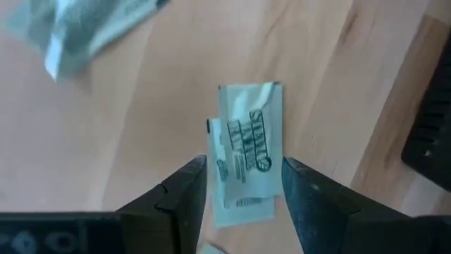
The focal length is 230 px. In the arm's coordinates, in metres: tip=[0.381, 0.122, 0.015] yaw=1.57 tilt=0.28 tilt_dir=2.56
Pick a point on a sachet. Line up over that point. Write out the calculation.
Sachet: at (246, 152)
Going straight down, the gripper lands at: (241, 161)
Offset right in the image ~ 0.002 m
Offset up in the image ~ 0.005 m
Image right, in the arm's axes = (cos(yaw), sin(yaw)) = (cos(1.57), sin(1.57)) = (0.001, 1.000)
Image up, in the arm's axes = (-sin(yaw), cos(yaw)) = (-1.000, 0.001)
Move = offset right * image right + offset up * image up = 0.002 * (0.001, 1.000) + 0.005 * (-1.000, 0.001) = (-0.005, 0.002) m
Target = tip + move = (0.381, 0.122) + (-0.005, 0.002) = (0.376, 0.124) m
Length of the move = sqrt((-0.005)**2 + 0.002**2) = 0.005 m
Already lined up (within 0.02 m)? 0.005 < 0.02, so yes
